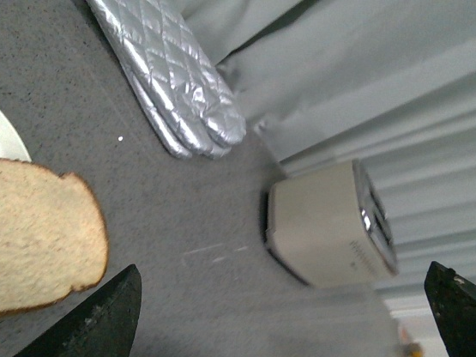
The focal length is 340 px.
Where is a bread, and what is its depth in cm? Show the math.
Location: (25, 232)
Endpoints: (41, 166), (41, 306)
Apparent size = 306 − 166 = 140 px
True size ≈ 10.0 cm
Distance from the camera = focal length × true size / apparent size = 340 × 10.0 / 140 = 24.3 cm
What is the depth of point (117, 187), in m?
0.346
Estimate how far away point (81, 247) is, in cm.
25.6
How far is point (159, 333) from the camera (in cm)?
34.7
